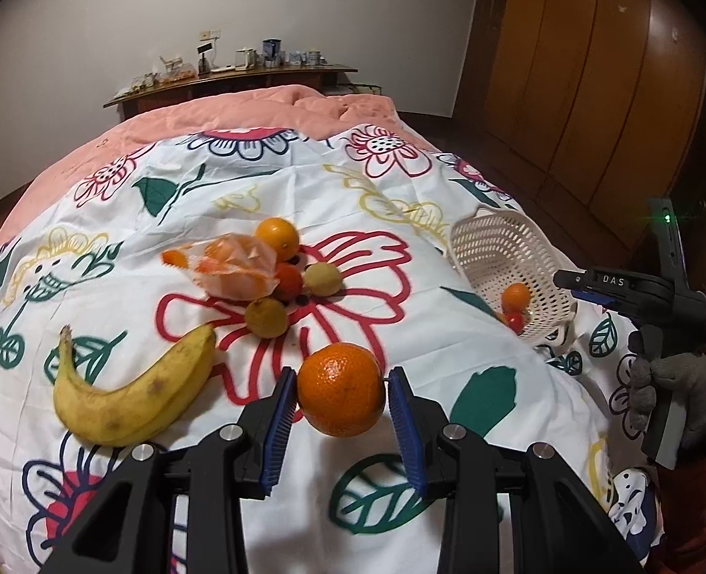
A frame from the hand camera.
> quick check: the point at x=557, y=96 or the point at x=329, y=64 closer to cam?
The point at x=557, y=96.
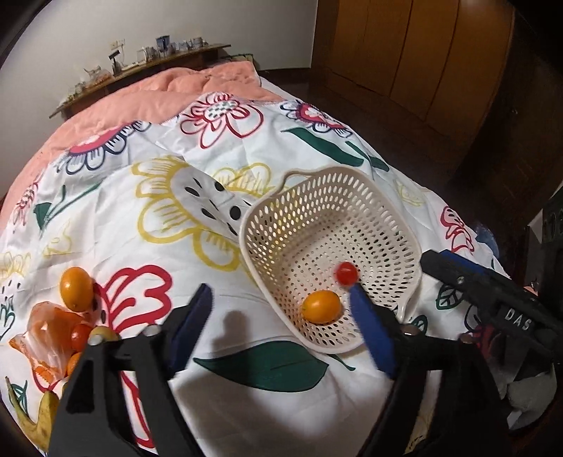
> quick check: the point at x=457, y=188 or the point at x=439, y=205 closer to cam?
The point at x=439, y=205.
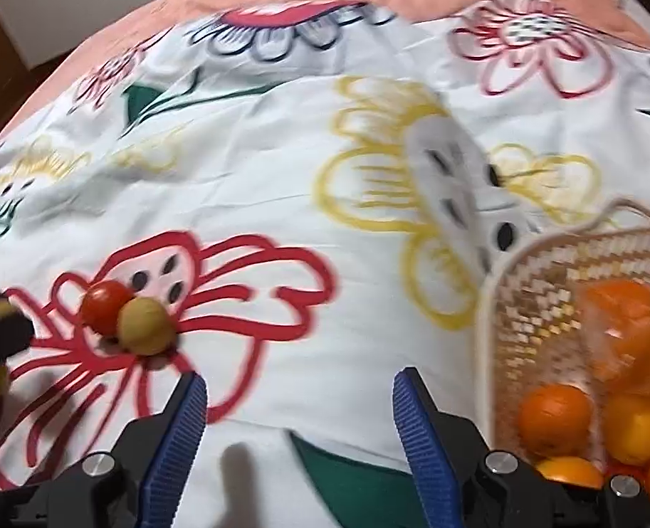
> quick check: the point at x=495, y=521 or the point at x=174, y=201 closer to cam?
The point at x=495, y=521.
